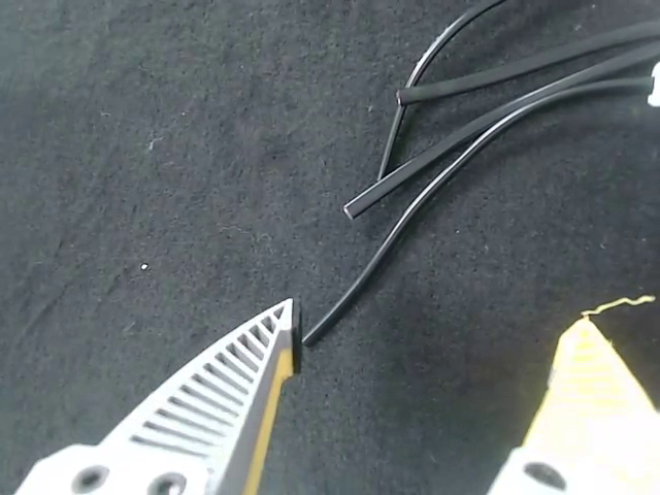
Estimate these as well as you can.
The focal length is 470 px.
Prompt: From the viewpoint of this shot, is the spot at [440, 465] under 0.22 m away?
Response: Yes.

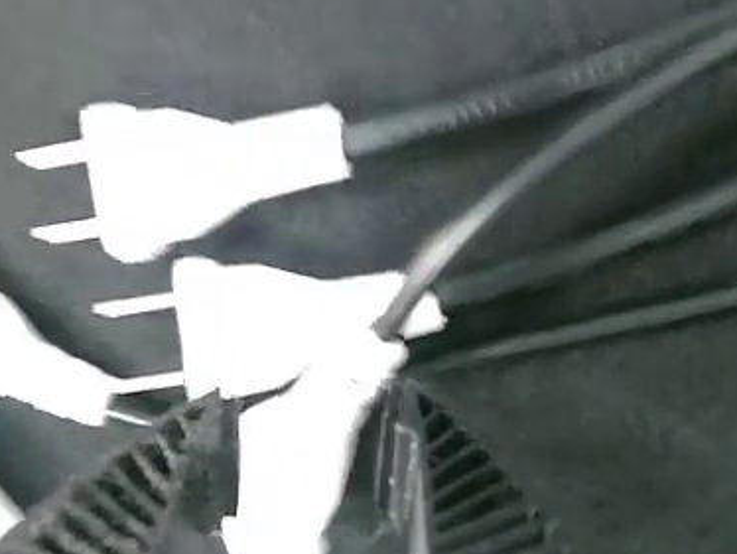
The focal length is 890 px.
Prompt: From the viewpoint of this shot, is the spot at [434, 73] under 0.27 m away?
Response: Yes.

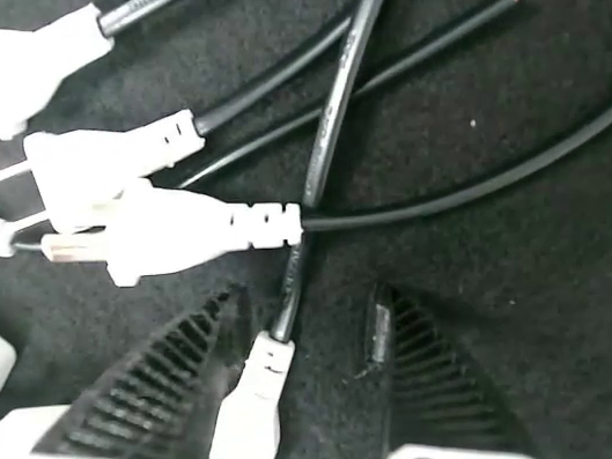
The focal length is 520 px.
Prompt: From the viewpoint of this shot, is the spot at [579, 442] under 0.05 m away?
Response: No.

